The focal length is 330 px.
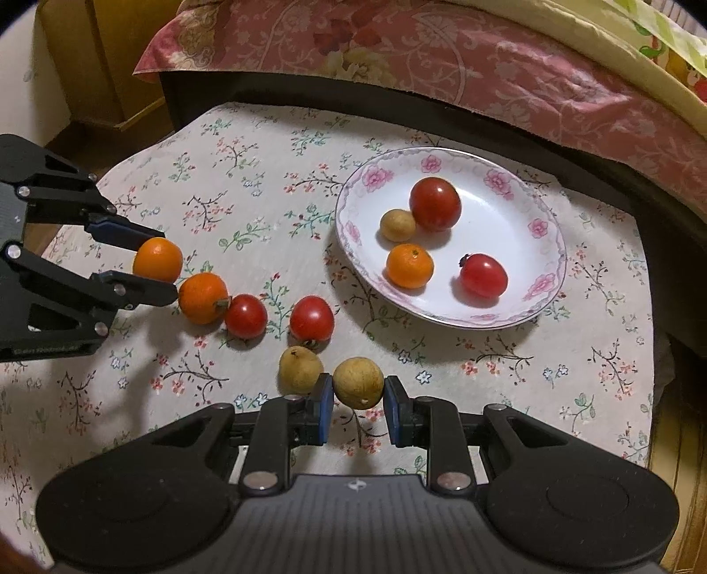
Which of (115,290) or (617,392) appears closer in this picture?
(115,290)

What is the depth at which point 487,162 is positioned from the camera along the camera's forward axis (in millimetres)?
266

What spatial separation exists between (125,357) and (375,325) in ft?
0.620

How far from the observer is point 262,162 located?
303 millimetres

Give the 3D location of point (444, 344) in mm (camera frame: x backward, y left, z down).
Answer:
(-213, -58, 25)

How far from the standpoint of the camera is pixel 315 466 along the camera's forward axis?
177 millimetres

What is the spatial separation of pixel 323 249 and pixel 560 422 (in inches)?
8.60

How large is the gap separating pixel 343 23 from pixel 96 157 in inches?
36.58

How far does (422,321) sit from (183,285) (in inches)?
6.57

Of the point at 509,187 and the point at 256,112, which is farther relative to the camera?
the point at 256,112

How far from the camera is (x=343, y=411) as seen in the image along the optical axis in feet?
0.637

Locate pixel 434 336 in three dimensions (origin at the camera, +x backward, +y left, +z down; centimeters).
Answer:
(-21.7, -5.2, 2.0)

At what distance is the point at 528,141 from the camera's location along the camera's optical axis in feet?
0.904

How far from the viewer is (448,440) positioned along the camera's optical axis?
7.3 centimetres

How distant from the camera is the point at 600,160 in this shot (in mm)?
249

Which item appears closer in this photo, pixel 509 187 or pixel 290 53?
pixel 509 187

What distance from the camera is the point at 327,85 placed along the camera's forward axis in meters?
0.322
